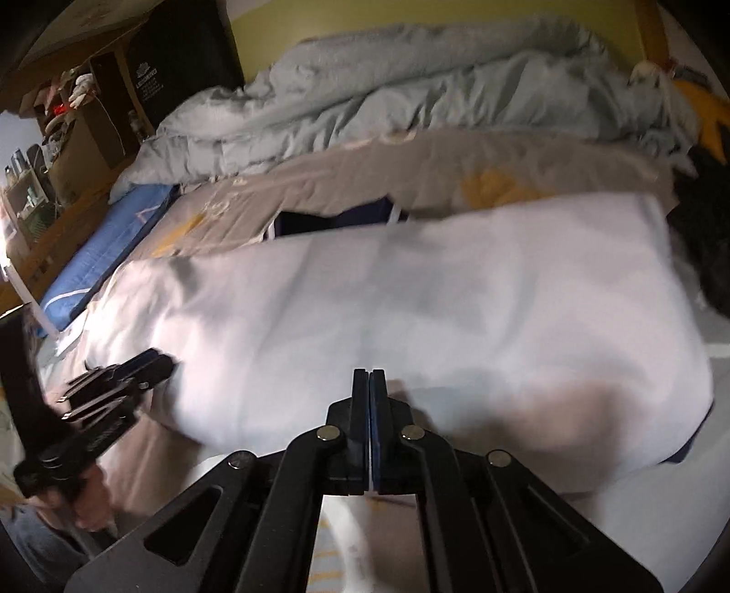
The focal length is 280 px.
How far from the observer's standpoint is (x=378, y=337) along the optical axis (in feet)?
0.495

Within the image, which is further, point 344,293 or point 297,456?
point 344,293

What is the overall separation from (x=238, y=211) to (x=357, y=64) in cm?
36.6

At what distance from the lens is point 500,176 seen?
30.3 cm

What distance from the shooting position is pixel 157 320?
0.768ft

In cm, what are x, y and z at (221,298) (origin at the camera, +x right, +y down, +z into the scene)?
(-12.4, -0.4, 22.3)

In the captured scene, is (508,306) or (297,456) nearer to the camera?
(297,456)

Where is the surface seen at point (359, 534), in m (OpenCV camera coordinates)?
(-0.002, 0.118, 0.107)

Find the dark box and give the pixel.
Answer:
(182, 59)

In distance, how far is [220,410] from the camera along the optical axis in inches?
5.75

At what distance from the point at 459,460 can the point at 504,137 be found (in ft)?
1.600

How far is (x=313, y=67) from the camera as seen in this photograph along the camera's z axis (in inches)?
16.96

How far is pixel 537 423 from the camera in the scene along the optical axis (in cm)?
9.7

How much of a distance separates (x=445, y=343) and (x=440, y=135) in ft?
1.382

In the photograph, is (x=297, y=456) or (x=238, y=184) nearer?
(x=297, y=456)

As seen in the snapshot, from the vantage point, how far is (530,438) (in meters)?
0.094

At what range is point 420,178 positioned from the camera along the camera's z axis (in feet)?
1.121

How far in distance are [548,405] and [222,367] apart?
0.607 ft
